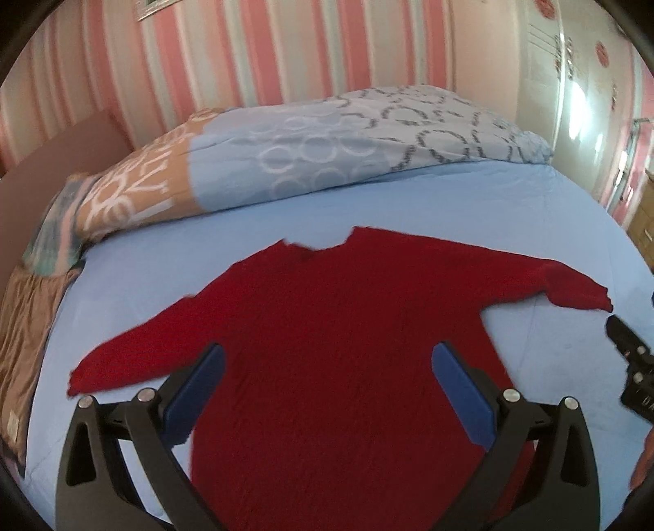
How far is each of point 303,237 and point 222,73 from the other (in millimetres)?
1352

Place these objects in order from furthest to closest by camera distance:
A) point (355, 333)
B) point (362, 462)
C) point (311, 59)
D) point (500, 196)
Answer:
point (311, 59) → point (500, 196) → point (355, 333) → point (362, 462)

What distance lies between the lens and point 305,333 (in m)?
0.279

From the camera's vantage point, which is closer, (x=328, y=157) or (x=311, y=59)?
(x=328, y=157)

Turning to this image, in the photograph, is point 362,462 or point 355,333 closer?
point 362,462

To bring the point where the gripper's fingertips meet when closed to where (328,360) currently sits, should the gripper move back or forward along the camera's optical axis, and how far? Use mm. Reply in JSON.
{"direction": "forward", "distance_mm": 119}

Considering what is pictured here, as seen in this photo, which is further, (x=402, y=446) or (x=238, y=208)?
(x=238, y=208)

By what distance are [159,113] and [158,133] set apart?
0.454 feet

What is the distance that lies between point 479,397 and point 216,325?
0.305 meters

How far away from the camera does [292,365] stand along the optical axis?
249mm

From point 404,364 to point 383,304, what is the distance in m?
0.085

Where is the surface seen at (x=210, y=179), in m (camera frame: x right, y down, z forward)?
(-0.289, -0.221, 0.552)

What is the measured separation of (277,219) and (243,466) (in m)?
0.449

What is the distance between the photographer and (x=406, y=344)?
25.2 cm

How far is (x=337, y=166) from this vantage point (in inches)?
22.28

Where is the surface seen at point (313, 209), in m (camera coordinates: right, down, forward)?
(-0.028, -0.126, 0.530)

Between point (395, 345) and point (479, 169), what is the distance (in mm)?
620

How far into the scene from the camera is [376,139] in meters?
0.562

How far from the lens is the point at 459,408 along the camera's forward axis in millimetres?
79

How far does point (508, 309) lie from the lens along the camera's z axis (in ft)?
0.852

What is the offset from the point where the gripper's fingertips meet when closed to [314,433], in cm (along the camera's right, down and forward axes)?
(-1.1, 11.2, 5.8)

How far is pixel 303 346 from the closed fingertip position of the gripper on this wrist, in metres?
0.147

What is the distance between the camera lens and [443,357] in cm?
10.0

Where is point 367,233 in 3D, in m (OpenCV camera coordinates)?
(0.069, -0.058, 0.420)

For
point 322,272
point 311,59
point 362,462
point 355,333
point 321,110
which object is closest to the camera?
point 362,462

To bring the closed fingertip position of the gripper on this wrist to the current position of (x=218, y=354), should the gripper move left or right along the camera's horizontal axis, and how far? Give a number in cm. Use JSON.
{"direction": "left", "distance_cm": 4.7}

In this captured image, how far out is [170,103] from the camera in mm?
1079
